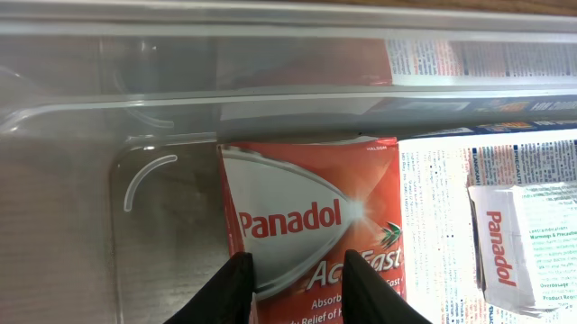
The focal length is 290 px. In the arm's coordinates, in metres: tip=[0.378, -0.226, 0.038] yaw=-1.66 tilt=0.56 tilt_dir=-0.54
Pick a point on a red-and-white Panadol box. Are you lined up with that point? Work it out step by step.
Red-and-white Panadol box: at (313, 194)
Where the gripper would land: (287, 266)
Offset right in the picture ≈ 0.009 m
Offset up in the picture ≈ 0.024 m
Picture right, in the arm's axes = (cos(yaw), sin(yaw)) = (cos(-1.66), sin(-1.66)) = (-0.089, -0.996)
Picture up, in the arm's axes = (-sin(yaw), cos(yaw)) = (0.996, -0.089)
Move = offset right * picture right + offset up * picture up = 0.009 * (-0.089, -0.996) + 0.024 * (0.996, -0.089) = (0.023, -0.011) m
New position = tip + move = (0.378, -0.226) + (0.023, -0.011) = (0.401, -0.237) m
Distance to move = sqrt(0.023^2 + (-0.011)^2) = 0.025 m
Lined up (within 0.02 m)? 0.025 >= 0.02, so no
